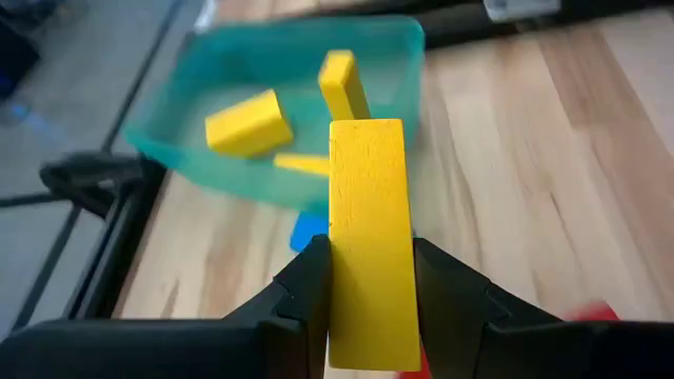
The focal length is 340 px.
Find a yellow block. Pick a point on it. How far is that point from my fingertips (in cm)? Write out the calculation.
Where the fingertips would meet: pixel (371, 252), depth ≈ 11.0 cm
Yellow block: pixel (246, 127), depth ≈ 25.8 cm
Ahead = object depth - fingertip depth = 25.8 - 11.0 = 14.8 cm
Right of the fingertips ≈ -8.1 cm
Down from the fingertips ≈ -6.8 cm
Distance = sqrt(ahead^2 + right^2 + down^2) = sqrt(14.8^2 + (-8.1)^2 + (-6.8)^2) = 18.2 cm
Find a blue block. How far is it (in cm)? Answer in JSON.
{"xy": [312, 224], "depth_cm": 21.7}
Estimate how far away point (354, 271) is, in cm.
9.7
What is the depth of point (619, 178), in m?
0.197
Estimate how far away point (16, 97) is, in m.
2.373
